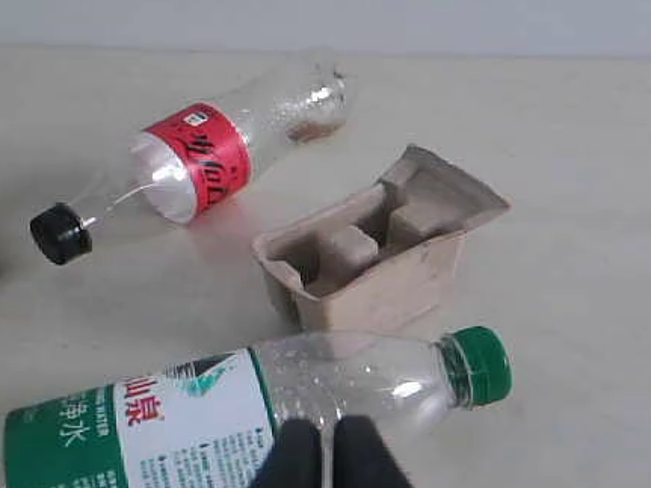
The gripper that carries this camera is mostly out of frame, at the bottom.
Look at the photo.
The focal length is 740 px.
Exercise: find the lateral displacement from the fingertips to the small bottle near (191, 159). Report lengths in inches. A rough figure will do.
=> left 3
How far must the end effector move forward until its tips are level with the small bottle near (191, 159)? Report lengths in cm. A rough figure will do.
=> 33
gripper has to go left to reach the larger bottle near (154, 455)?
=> Yes.
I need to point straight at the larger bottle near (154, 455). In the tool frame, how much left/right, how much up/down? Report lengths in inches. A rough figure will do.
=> left 2, then down 3
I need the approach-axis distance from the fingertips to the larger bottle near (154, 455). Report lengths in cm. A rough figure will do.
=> 12
